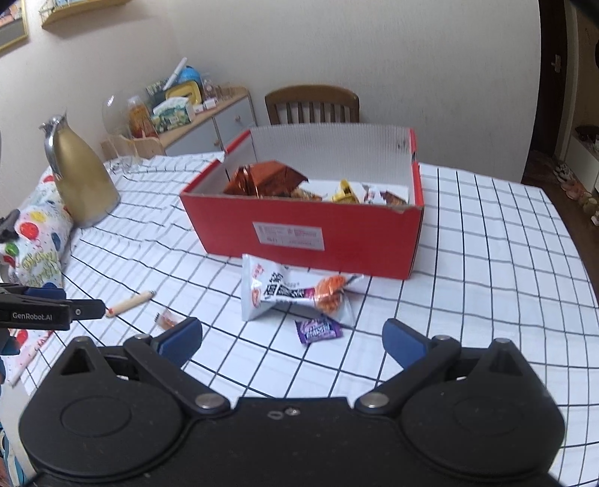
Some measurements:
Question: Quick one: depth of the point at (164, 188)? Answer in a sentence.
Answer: Along the camera's viewing axis, the point at (164, 188) is 585 millimetres out.

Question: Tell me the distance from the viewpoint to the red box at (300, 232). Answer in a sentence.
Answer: The camera is separated from the red box at (300, 232) by 299 millimetres.

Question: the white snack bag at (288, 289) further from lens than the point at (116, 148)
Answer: No.

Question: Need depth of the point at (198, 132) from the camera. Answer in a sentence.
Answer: From the look of it, the point at (198, 132) is 893 millimetres from the camera.

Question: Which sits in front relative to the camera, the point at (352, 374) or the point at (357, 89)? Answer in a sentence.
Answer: In this photo, of the point at (352, 374) and the point at (357, 89), the one closer to the camera is the point at (352, 374).

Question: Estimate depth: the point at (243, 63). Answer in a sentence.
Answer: In camera coordinates, the point at (243, 63) has a depth of 1028 millimetres.

